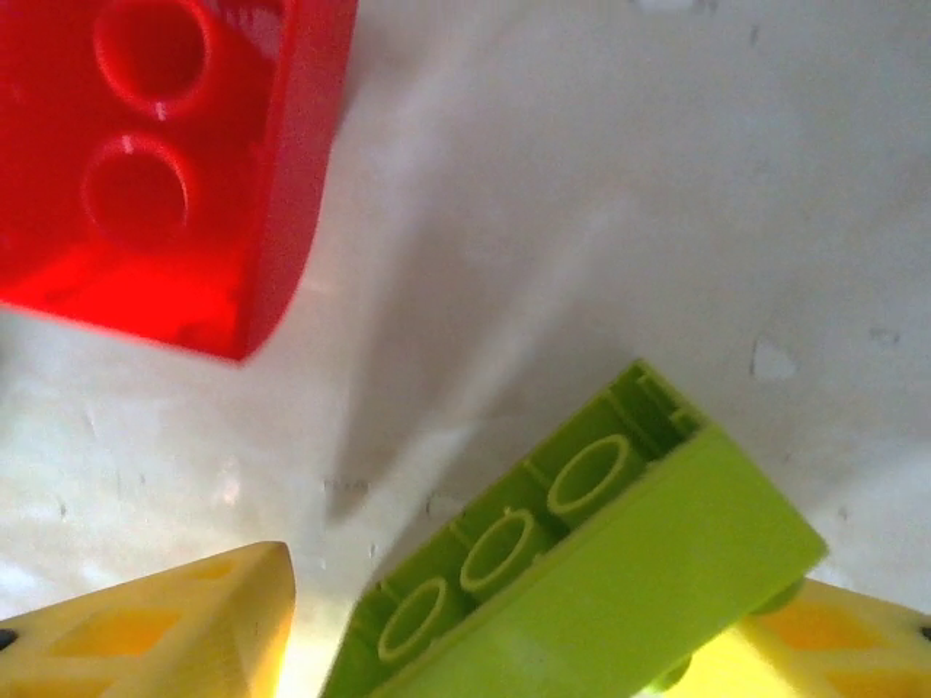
- If y increases upward from the bottom of the image, is the y of the red lego near column 160, row 160 minus the y of the tilted green lego near column 582, row 553 positive or negative?
- positive
- If only the right half of the picture were kept, would the red lego near column 160, row 160 be cropped out?
- yes
- If a detector's box for the red lego near column 160, row 160 landed squarely on the tilted green lego near column 582, row 553, is the box displaced to the left or right of where it belongs?
- right
